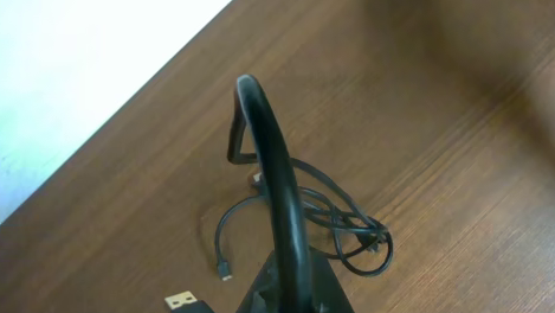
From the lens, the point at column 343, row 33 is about 22 inches away.
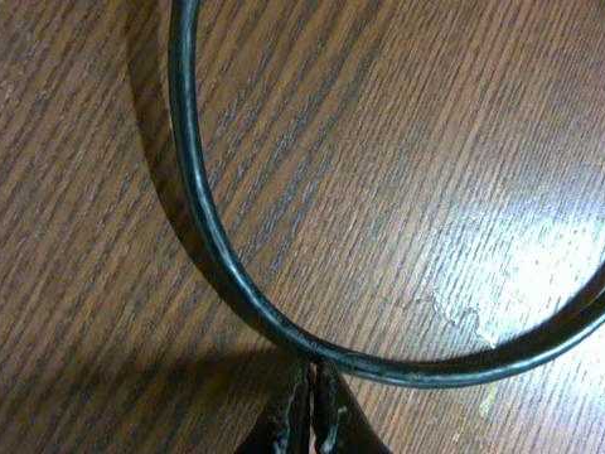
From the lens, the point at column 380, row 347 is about 4 inches away.
